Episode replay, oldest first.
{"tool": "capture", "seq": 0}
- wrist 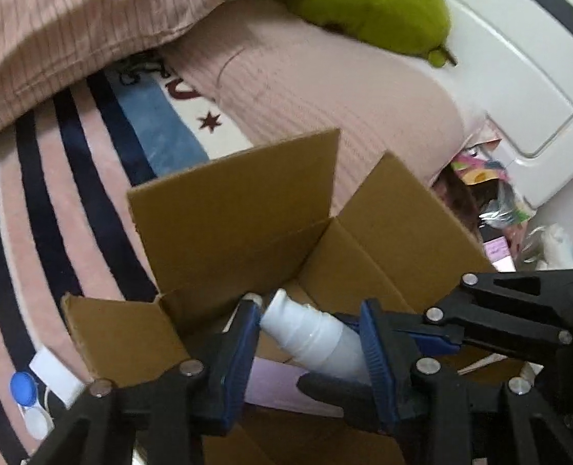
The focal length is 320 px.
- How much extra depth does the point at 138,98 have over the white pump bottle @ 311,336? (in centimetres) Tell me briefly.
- 28.1 centimeters, approximately.
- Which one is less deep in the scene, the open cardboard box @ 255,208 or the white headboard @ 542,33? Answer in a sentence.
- I'd say the open cardboard box.
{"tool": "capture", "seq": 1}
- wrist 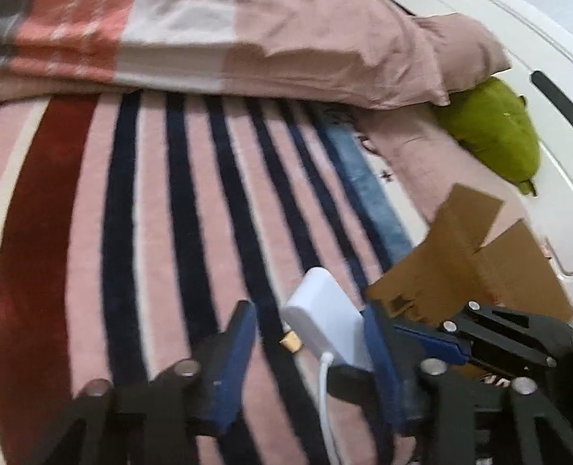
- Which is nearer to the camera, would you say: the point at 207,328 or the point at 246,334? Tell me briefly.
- Closer: the point at 246,334
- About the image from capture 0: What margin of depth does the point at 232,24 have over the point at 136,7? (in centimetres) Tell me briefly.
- Looks like 12.2 centimeters.
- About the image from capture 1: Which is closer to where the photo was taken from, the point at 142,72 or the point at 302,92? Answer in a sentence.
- The closer one is the point at 142,72.
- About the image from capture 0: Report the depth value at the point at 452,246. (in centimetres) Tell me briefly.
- About 16.9 centimeters.
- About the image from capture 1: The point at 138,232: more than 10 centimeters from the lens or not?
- Yes
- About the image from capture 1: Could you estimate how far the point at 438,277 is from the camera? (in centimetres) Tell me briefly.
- 27.5 centimeters or so.
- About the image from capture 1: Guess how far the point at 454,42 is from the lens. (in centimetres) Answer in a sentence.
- The point at 454,42 sits about 51.3 centimeters away.
